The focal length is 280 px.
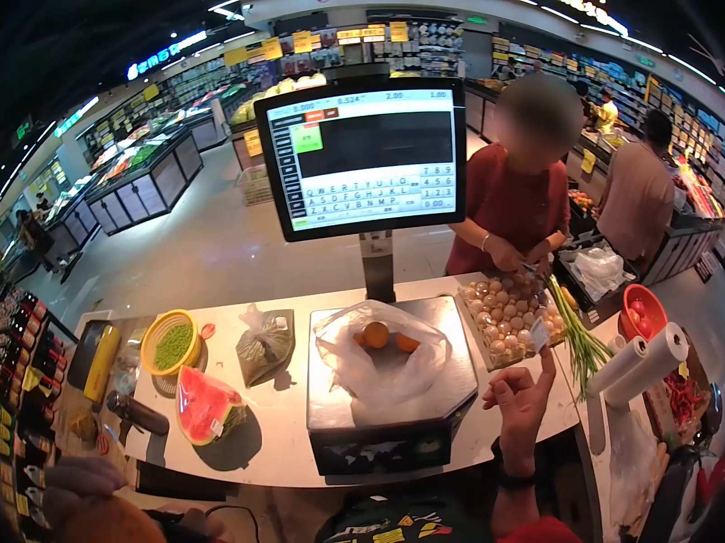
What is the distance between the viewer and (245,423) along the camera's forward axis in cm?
60.0

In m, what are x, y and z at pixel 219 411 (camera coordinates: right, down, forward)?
(-0.334, 0.327, 0.531)

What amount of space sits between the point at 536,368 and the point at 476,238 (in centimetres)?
43.4

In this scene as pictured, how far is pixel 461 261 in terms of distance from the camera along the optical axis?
3.327 feet

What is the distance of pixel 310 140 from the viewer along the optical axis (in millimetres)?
418

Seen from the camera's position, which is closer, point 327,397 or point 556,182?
point 327,397

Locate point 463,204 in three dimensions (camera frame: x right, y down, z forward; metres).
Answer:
(0.192, -0.128, 0.495)

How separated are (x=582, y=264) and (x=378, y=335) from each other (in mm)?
870

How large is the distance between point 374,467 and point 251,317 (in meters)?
0.447

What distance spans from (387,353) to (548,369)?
0.350m

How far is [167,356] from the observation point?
2.397ft

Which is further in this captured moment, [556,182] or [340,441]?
[556,182]

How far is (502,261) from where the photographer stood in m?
0.739

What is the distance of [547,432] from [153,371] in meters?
1.189

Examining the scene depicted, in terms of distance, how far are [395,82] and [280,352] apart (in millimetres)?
695

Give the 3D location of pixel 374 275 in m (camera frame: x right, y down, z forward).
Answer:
(0.028, 0.010, 0.660)

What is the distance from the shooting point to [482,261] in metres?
0.920

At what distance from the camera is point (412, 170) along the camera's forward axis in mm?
461

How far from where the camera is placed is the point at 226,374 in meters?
0.728

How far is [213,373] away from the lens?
728mm
